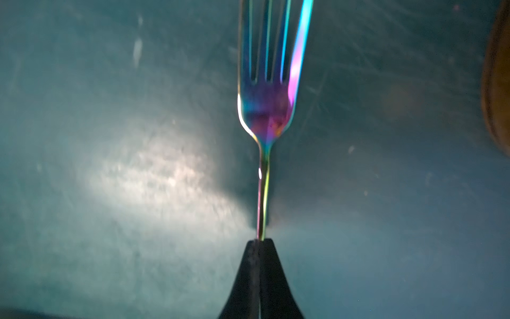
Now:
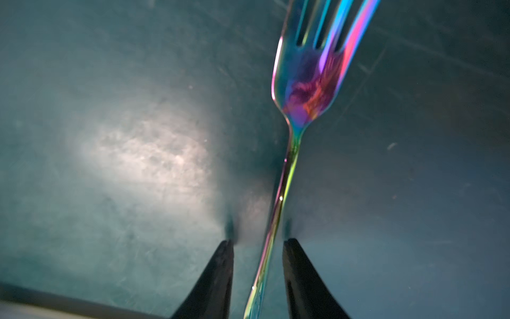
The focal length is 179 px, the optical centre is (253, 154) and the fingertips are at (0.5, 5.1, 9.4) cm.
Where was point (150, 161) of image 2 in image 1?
[147, 186]
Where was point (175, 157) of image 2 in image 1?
[168, 180]
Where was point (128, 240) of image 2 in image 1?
[135, 258]
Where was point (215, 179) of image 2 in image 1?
[204, 195]
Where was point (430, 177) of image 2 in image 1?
[393, 172]
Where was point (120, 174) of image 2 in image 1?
[123, 200]
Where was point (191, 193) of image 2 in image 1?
[185, 209]
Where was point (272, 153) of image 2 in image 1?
[249, 167]
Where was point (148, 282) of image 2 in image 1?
[156, 298]
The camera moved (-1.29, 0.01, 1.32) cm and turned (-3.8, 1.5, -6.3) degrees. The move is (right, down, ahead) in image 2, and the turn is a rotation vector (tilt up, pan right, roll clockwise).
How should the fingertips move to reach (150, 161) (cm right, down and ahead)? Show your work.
In image 1: (147, 186)
Lens distortion: small
With the camera's turn undone = (147, 186) rotated by (3.8, -1.5, 6.3) degrees = (139, 162)
Disparity in x = 139 - 150 = -11 px
Pixels from centre = 139 - 253 = -114 px
Depth = (focal length × move right - pixels from centre × move ahead) / disparity = (179 × (-1.29) - (-114) × 1.32) / (-11) = (-230.91 - (-150.48)) / (-11) = -80.43 / (-11) = 7.3 cm
Right of the camera = (x - centre x) × depth / focal length = (150 - 253) × 7.3 / 179 = -4.2 cm
Down from the camera = (y - centre y) × depth / focal length = (161 - 154) × 7.3 / 179 = 0.3 cm
From the fingertips = (right, down, depth) - fingertips = (-4.2, 0.3, 7.3) - (0.5, 5.1, 9.4) = (-4.7, -4.8, -2.1) cm
Between the fingers? no
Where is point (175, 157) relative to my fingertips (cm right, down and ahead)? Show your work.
In image 1: (168, 180)
Lens distortion: small
With the camera's turn undone = (168, 180) rotated by (3.8, -1.5, 6.3) degrees = (161, 158)
Disparity in x = 161 - 175 = -14 px
Pixels from centre = 161 - 253 = -92 px
Depth = (focal length × move right - pixels from centre × move ahead) / disparity = (179 × (-1.29) - (-92) × 1.32) / (-14) = (-230.91 - (-121.44)) / (-14) = -109.47 / (-14) = 7.8 cm
Right of the camera = (x - centre x) × depth / focal length = (175 - 253) × 7.8 / 179 = -3.4 cm
Down from the camera = (y - centre y) × depth / focal length = (157 - 154) × 7.8 / 179 = 0.1 cm
From the fingertips = (right, down, depth) - fingertips = (-3.4, 0.1, 7.8) - (0.5, 5.1, 9.4) = (-3.9, -5.0, -1.6) cm
Between the fingers? no
